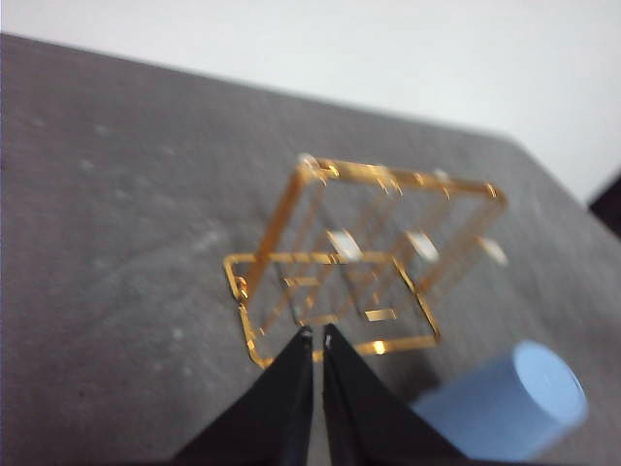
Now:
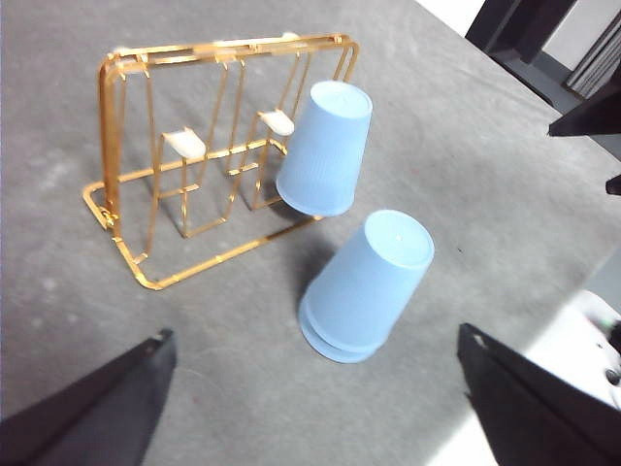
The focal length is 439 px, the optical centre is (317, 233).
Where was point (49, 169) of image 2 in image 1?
[205, 234]
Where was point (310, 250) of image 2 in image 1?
[409, 374]
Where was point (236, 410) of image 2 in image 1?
out of view
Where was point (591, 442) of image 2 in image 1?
on the gripper
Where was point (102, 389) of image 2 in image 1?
on the gripper
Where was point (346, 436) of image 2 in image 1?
out of view
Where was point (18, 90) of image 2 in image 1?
[198, 165]
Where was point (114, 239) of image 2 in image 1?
[240, 309]
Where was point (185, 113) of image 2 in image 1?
[322, 215]
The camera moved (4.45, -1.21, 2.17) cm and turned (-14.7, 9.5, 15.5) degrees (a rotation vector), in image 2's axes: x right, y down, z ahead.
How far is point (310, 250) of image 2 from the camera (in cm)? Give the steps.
In image 1: (409, 374)
Lens distortion: small
Without the rotation = (409, 374) rotated by (14.7, -9.5, -15.5) degrees = (350, 238)
Shift in x = 350 − 310 = 40 px
Pixels from centre = 350 − 317 = 33 px
Depth = (focal length × move right − pixels from centre × move ahead) / shift = (439 × 4.45 − 33 × 2.17) / 40 = (1953.55 − 71.61) / 40 = 1881.94 / 40 = 47.0 cm
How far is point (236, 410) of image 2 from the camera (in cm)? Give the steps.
In image 1: out of view, so can't triangulate
Depth ≈ 34.0 cm
